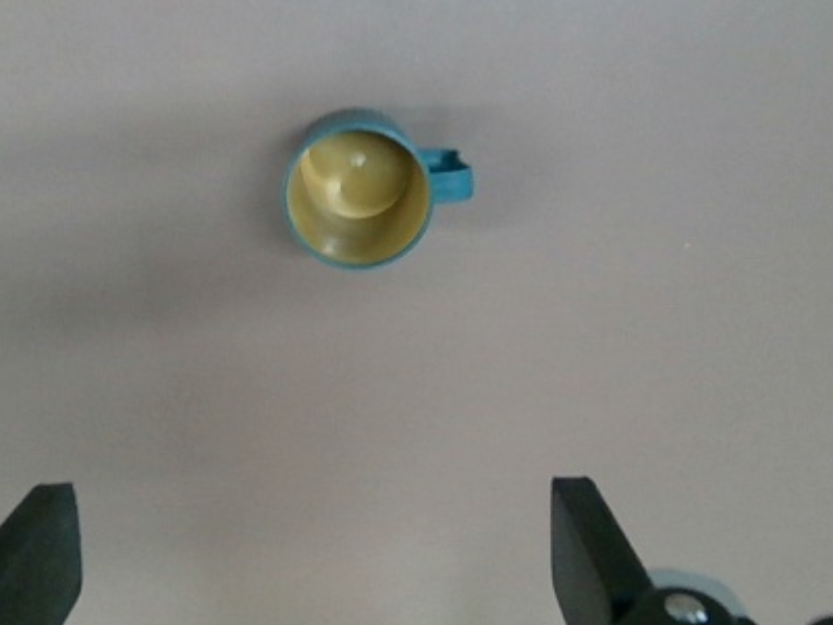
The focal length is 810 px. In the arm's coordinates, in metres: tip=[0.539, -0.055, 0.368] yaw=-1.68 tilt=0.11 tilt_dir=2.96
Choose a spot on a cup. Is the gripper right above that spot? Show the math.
Cup: pixel (360, 189)
Spot straight below the gripper: (350, 171)
Offset right in the image ≈ 0.006 m
Offset up in the image ≈ -0.011 m
Image right, in the arm's axes = (cos(yaw), sin(yaw)) = (cos(-1.68), sin(-1.68)) = (-0.109, -0.994)
Image up, in the arm's axes = (-sin(yaw), cos(yaw)) = (0.994, -0.109)
Move = offset right * image right + offset up * image up = 0.006 * (-0.109, -0.994) + (-0.011) * (0.994, -0.109) = (-0.012, -0.005) m
Goal = tip + move = (0.539, -0.055) + (-0.012, -0.005) = (0.527, -0.060) m
Length of the move = sqrt((-0.012)^2 + (-0.005)^2) = 0.013 m
Lined up (within 0.02 m)? 0.013 < 0.02, so yes
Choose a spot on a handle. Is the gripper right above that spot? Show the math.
Handle: pixel (449, 173)
Spot straight below the gripper: (350, 171)
Offset right in the image ≈ 0.057 m
Offset up in the image ≈ 0.009 m
Image right, in the arm's axes = (cos(yaw), sin(yaw)) = (cos(-1.68), sin(-1.68)) = (-0.109, -0.994)
Image up, in the arm's axes = (-sin(yaw), cos(yaw)) = (0.994, -0.109)
Move = offset right * image right + offset up * image up = 0.057 * (-0.109, -0.994) + 0.009 * (0.994, -0.109) = (0.003, -0.058) m
Goal = tip + move = (0.539, -0.055) + (0.003, -0.058) = (0.542, -0.113) m
Length of the move = sqrt(0.003^2 + (-0.058)^2) = 0.058 m
Lined up (within 0.02 m)? 0.058 >= 0.02, so no
